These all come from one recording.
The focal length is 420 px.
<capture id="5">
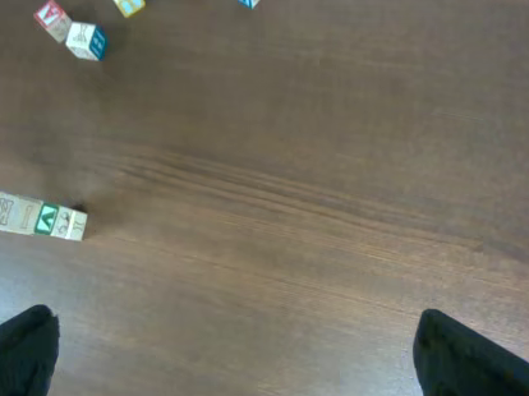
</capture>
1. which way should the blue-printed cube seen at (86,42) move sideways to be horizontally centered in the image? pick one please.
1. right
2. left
1. right
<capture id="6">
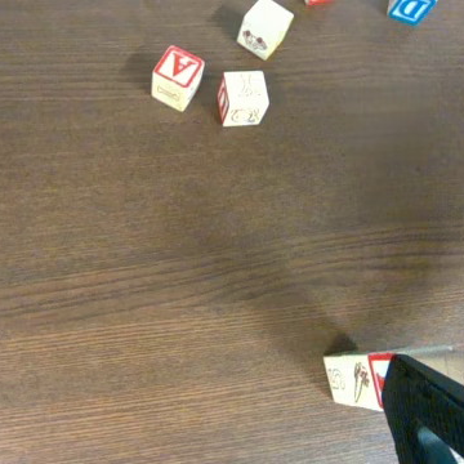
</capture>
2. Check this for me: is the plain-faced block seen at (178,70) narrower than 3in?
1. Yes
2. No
1. Yes
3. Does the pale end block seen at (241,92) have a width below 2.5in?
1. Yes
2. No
1. Yes
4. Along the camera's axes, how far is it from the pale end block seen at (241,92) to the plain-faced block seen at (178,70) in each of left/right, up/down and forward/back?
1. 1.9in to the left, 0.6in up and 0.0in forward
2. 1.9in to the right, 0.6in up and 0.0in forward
1. 1.9in to the left, 0.6in up and 0.0in forward
